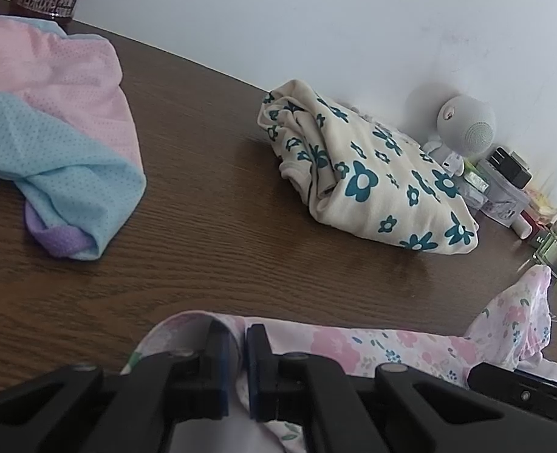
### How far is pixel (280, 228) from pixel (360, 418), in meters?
about 0.197 meters

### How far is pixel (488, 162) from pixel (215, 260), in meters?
about 0.600 meters

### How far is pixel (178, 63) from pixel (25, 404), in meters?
about 0.405 meters

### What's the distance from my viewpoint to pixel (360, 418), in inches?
about 3.0 inches

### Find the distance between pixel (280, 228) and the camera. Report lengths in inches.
about 10.6 inches

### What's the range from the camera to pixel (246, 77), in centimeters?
about 49.4 centimeters

